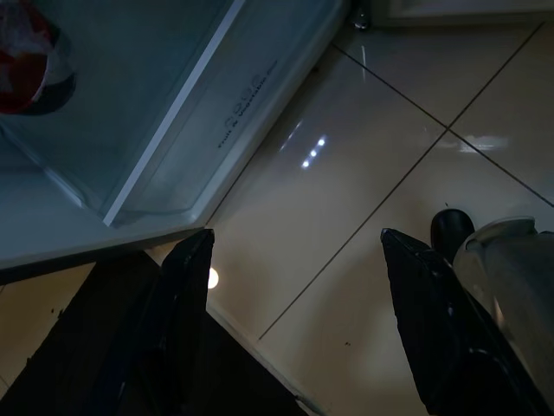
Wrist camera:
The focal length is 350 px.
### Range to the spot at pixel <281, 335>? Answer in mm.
650 millimeters.

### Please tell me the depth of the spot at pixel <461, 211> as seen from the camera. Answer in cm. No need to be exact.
56 centimeters.

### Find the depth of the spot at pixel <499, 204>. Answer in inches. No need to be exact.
22 inches.

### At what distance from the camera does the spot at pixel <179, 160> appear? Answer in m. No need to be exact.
0.45 meters.

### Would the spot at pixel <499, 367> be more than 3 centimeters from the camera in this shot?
Yes.

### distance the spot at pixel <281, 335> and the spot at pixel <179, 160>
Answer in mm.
379 millimeters.

